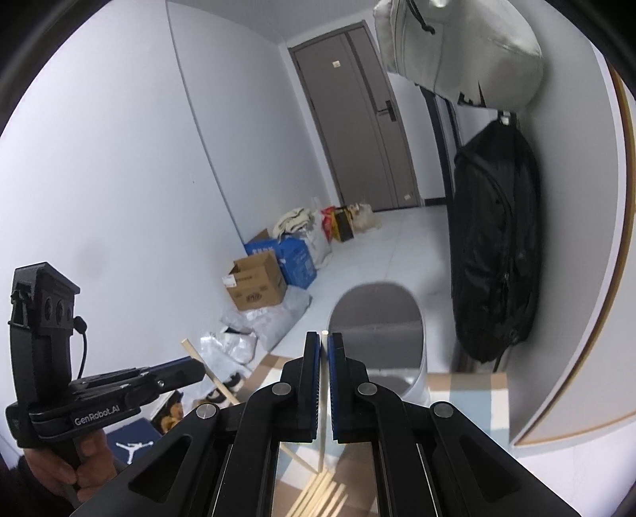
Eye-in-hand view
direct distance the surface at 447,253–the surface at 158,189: 165 cm.
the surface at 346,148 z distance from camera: 226 cm.
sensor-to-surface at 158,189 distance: 89 cm.
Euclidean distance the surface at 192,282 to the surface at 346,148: 198 cm.
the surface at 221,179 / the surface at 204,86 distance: 68 cm.
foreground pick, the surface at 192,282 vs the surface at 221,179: The surface at 192,282.
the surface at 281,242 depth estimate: 148 cm.
